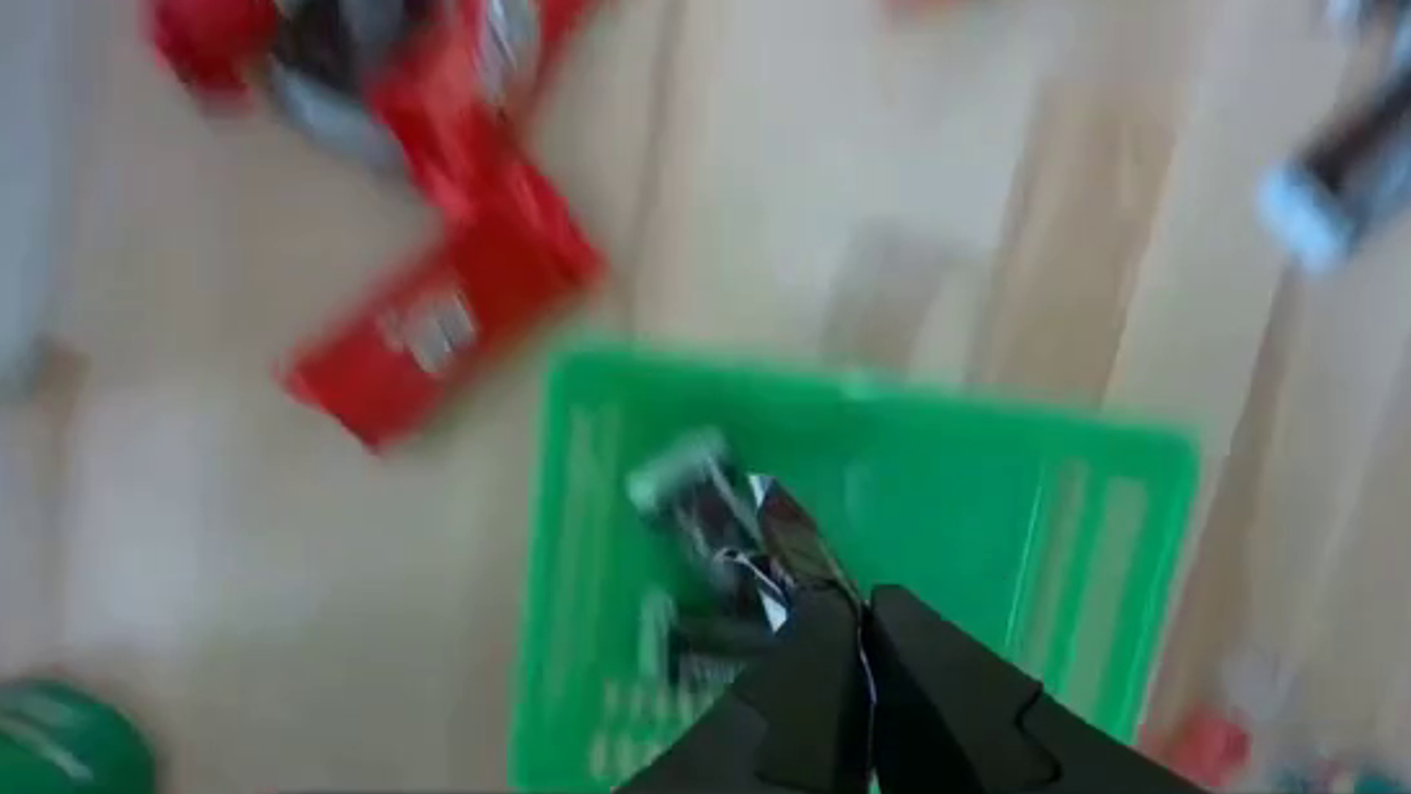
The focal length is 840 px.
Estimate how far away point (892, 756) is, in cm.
8.7
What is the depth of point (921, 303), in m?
0.240
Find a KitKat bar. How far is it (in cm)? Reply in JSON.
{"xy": [450, 311], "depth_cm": 21.6}
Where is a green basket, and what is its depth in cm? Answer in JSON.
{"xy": [1001, 505], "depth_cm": 25.2}
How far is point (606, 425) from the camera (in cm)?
21.8
